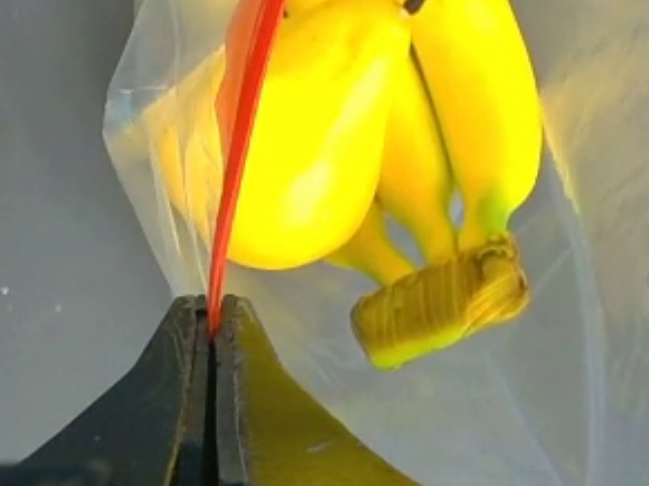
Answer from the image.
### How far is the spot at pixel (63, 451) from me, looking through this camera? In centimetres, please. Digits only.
8.3

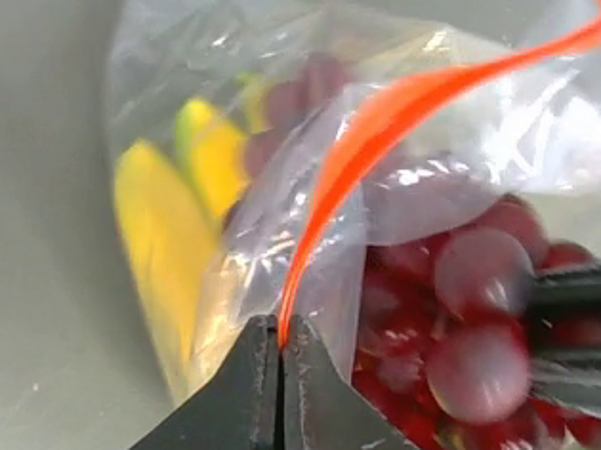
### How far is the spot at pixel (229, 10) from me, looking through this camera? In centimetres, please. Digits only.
32.5

